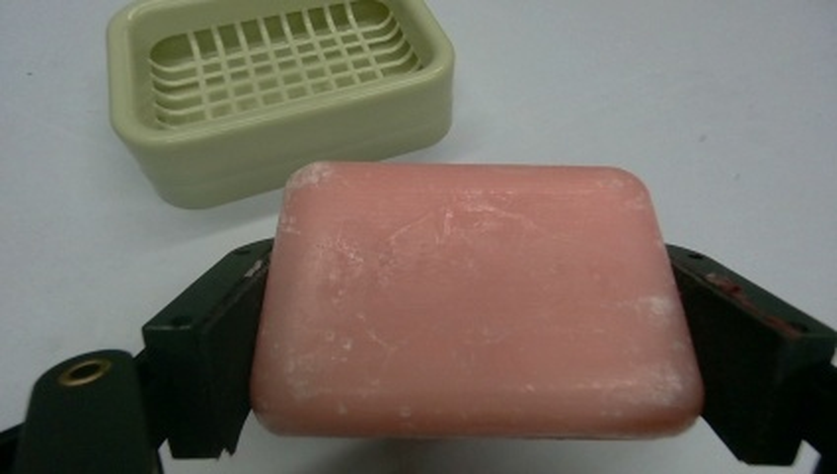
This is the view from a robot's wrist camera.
[request] With the gripper fingers opening to 90 mm, is the pink soap bar too wide to fit between them?
A: No
B: Yes
[reply] A: No
[request] Please state whether the pink soap bar is down or up from the pale green soap dish @ 263,85 in the image frame.
A: up
B: down
[reply] B: down
[request] In terms of the image's left and right, which way does the pale green soap dish @ 263,85 go to reach the pink soap bar?
A: right
B: left
[reply] A: right
[request] If someone dragged the pink soap bar to the pale green soap dish @ 263,85, would that drag bring the object closer to the camera or farther from it?
A: closer
B: farther
[reply] B: farther
